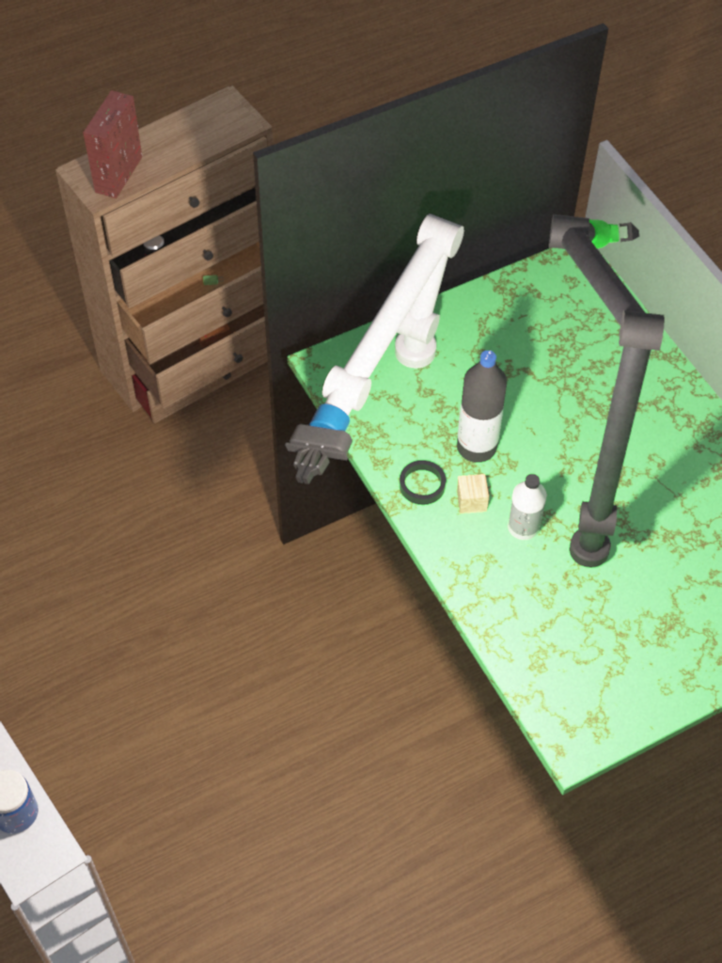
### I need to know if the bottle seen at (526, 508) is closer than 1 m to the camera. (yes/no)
no

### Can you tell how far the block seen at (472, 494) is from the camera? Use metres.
3.10 m

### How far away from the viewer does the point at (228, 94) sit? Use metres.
3.95 m

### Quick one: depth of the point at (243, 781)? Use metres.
3.79 m

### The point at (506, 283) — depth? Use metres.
3.48 m

